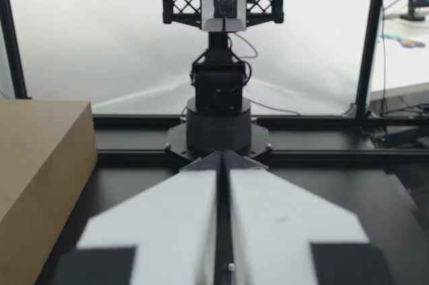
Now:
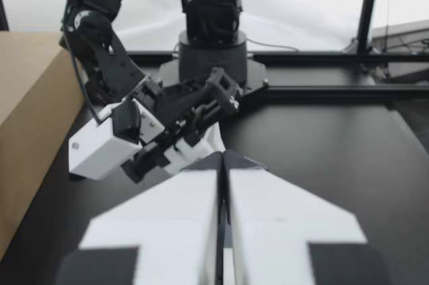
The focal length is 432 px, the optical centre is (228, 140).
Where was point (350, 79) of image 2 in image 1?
[350, 144]
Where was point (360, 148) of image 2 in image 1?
[360, 213]
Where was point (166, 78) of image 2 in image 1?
[174, 143]
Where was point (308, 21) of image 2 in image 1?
[309, 86]
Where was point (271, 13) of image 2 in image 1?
[274, 78]
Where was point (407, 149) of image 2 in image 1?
[406, 214]
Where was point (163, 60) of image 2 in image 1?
[171, 123]
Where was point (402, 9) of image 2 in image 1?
[399, 74]
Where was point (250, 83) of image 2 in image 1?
[254, 147]
